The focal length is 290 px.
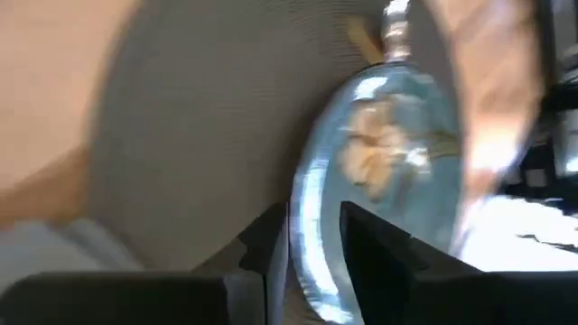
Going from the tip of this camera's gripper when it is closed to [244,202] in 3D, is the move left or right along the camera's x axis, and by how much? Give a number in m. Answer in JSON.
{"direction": "left", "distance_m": 0.037}

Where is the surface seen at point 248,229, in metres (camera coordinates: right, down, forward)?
(-0.012, 0.017, 0.080)

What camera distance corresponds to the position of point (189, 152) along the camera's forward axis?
0.481 feet

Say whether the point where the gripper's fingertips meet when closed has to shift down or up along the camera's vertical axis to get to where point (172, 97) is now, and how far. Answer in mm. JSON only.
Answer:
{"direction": "up", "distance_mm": 52}

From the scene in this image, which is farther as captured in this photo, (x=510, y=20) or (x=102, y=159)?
(x=510, y=20)

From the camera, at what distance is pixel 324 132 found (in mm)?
188

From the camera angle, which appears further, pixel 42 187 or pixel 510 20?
pixel 510 20

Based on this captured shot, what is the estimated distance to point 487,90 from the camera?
1.080ft

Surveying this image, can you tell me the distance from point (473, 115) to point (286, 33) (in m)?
0.25

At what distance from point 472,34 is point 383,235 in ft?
1.04

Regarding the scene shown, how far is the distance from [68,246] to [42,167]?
35 millimetres

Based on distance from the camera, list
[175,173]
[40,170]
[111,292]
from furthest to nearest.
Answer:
[175,173] → [40,170] → [111,292]

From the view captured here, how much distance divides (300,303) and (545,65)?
19.77 inches

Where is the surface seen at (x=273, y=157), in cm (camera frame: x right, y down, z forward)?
(-1.1, -0.5, 17.4)

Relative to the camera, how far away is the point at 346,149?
0.671ft

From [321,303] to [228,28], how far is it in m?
0.18

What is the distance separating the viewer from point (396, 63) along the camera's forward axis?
0.743 ft

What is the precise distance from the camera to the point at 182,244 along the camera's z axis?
0.15 meters

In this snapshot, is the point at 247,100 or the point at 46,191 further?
the point at 247,100

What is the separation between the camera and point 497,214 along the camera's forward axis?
1.216 ft

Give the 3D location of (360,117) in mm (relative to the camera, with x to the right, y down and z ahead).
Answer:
(50, -35, 211)

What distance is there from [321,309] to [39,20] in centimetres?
21.3

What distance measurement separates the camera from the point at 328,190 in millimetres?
197

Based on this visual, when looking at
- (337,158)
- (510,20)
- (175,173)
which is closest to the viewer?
(175,173)

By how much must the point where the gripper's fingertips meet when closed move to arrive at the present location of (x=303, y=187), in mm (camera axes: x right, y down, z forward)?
(-2, -6, 72)

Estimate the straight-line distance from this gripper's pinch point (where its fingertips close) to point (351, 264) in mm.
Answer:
23

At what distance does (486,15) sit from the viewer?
1.036 feet
